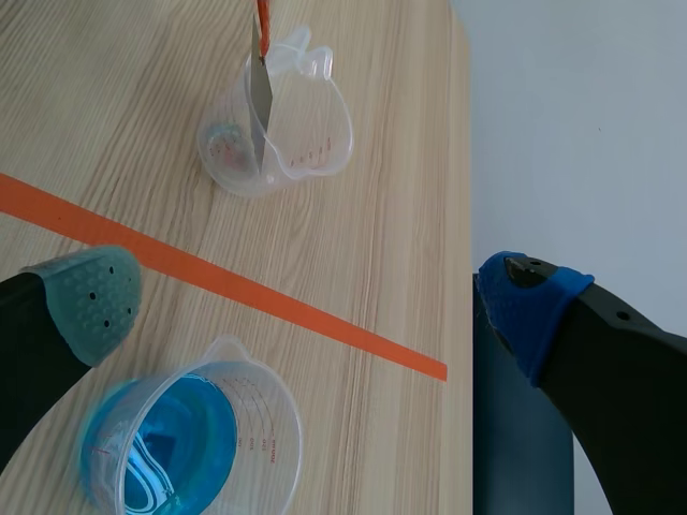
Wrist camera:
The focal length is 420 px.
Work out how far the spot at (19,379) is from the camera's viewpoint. The camera is 73mm from the spot at (19,379).
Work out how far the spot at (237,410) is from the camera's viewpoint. Maybe 245mm.
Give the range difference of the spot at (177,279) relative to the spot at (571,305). The spot at (177,279) sits 198mm further back.
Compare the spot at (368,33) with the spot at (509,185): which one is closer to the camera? The spot at (368,33), by the look of it.
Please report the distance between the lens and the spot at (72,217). Around 243mm.
